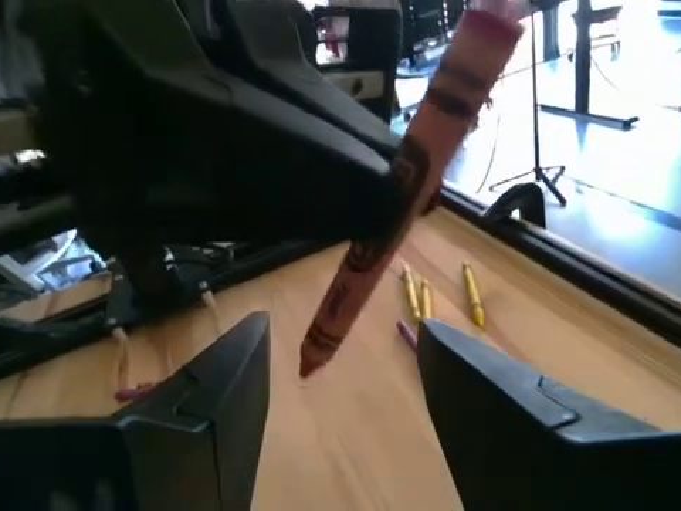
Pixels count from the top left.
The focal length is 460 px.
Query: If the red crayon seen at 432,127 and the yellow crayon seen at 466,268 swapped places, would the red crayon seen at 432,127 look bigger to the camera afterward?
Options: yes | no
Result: no
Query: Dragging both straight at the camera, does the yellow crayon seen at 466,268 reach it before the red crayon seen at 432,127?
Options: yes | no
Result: no
